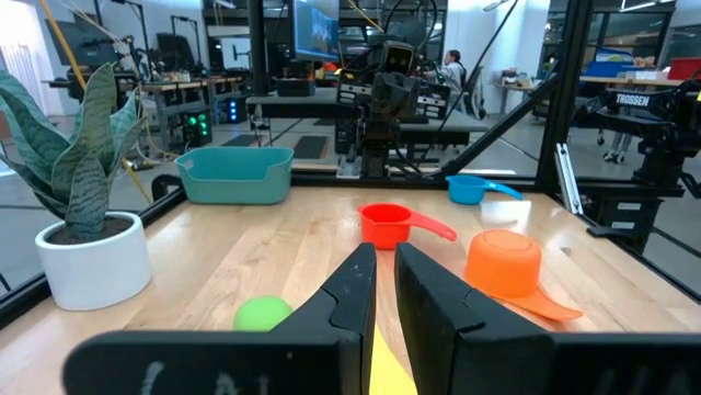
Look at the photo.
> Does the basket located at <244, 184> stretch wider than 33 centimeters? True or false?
False
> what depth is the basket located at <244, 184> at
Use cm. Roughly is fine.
About 63 centimeters
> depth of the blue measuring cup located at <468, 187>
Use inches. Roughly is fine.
About 26 inches
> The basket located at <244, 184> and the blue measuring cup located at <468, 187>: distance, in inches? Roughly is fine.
About 16 inches
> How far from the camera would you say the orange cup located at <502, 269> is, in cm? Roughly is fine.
About 37 centimeters
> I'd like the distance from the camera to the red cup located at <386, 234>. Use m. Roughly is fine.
About 0.49 meters
